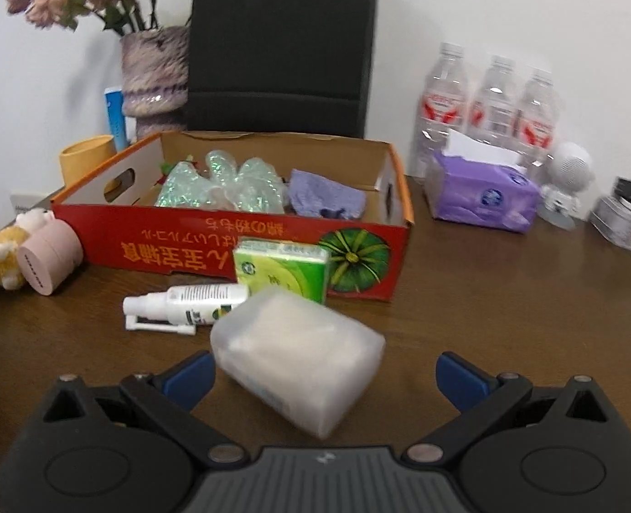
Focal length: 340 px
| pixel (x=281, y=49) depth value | 15 inches |
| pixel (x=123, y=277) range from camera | 11 inches |
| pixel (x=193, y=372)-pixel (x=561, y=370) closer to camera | pixel (x=193, y=372) |
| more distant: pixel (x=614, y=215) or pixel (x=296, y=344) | pixel (x=614, y=215) |
